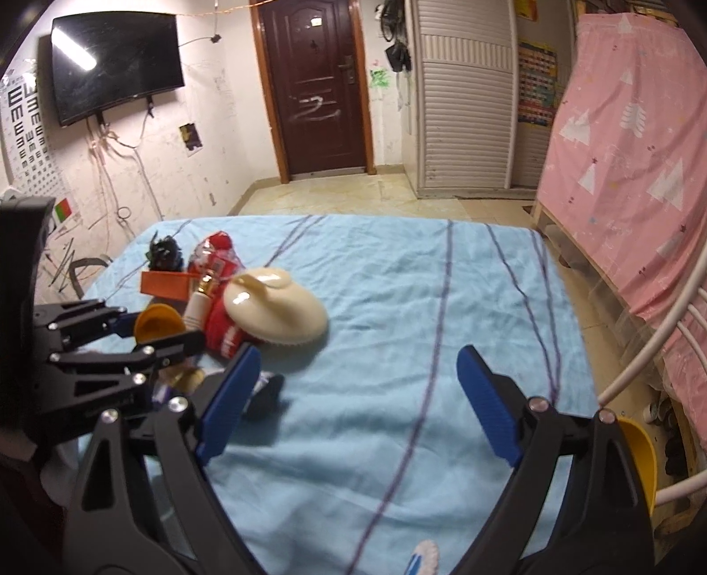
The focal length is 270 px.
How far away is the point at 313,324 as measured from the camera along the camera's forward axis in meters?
0.181

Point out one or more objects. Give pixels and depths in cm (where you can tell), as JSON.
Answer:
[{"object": "dark brown door", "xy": [317, 87], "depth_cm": 186.9}, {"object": "white slatted cupboard", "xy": [463, 109], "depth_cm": 143.7}, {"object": "eye chart", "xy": [25, 132]}, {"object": "black television", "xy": [116, 64]}]

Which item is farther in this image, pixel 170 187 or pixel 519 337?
pixel 170 187

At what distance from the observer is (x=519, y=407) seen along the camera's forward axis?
2.70 inches

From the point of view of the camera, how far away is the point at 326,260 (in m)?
0.249

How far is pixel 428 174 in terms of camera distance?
1.801m

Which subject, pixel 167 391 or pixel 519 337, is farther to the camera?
pixel 519 337

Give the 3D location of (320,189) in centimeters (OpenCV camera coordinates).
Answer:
(-28.5, -84.3, 223.7)

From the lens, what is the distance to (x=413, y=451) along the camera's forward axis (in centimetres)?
12.3

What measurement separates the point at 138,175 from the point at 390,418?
148.3cm

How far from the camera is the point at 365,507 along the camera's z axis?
0.335ft

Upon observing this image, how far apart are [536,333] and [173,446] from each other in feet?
0.693

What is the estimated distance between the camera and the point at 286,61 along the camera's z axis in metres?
1.679

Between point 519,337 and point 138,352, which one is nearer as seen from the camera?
point 138,352

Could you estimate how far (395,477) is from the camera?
11.3 centimetres

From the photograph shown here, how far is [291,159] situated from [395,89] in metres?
1.160

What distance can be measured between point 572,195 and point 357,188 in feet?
5.380

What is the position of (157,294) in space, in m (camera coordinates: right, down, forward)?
(-0.184, 0.008, 0.208)
